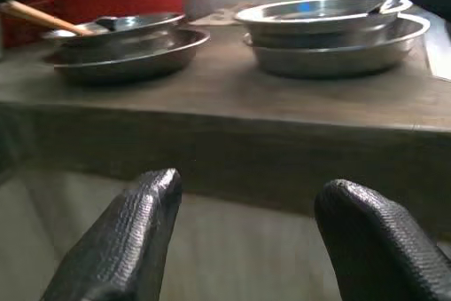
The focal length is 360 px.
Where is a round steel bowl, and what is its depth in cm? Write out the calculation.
Location: (346, 58)
Endpoints: (258, 60), (416, 40)
Size in pixels = √((416 − 258)² + (60 − 40)²) = 159 px
Actual size ≈ 13.6 cm
Depth = focal length × actual size ÷ size in pixels = 360 × 13.6 ÷ 159 = 30.8 cm
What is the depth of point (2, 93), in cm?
38.9
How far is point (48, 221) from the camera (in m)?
0.45
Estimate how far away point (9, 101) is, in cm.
36.3
